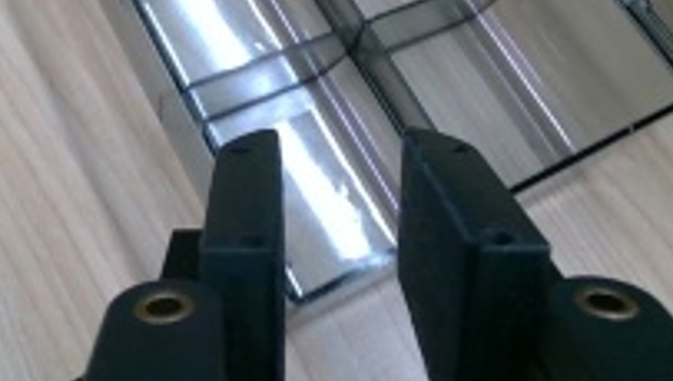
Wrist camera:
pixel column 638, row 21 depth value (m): 0.200
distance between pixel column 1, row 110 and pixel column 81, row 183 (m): 0.031
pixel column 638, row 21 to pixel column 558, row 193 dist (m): 0.056
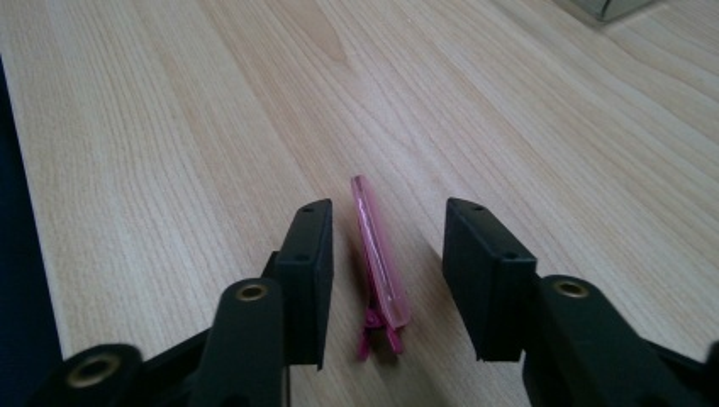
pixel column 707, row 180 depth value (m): 0.126
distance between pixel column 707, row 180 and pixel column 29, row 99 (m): 0.250
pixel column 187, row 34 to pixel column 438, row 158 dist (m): 0.123
